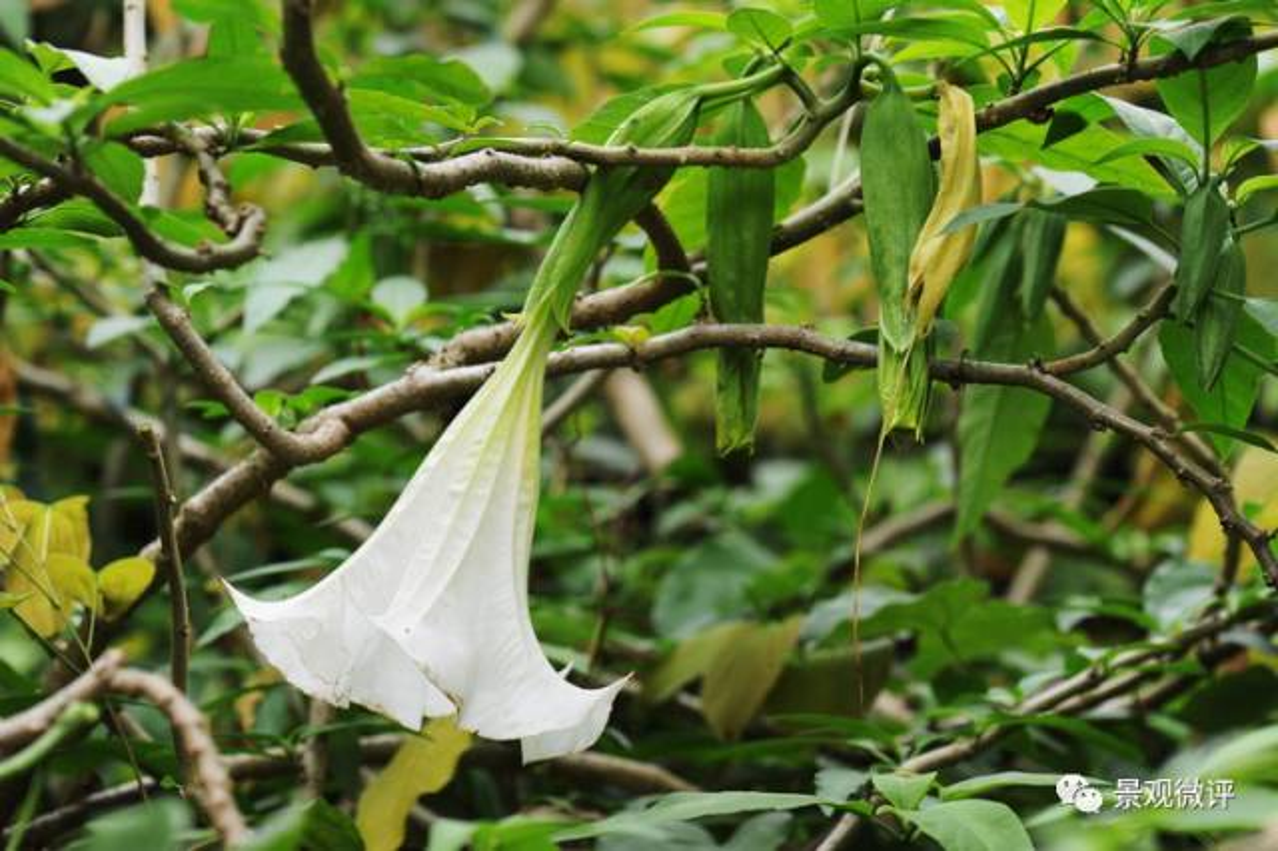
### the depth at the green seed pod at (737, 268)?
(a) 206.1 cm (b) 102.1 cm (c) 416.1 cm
(b) 102.1 cm

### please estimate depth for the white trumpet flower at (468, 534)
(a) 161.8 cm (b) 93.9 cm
(b) 93.9 cm

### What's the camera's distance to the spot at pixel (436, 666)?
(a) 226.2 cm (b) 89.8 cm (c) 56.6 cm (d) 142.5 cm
(b) 89.8 cm

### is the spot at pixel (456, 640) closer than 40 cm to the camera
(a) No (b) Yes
(a) No

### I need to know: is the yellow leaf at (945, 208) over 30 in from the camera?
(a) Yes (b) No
(a) Yes

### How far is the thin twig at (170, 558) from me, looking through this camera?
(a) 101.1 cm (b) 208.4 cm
(a) 101.1 cm

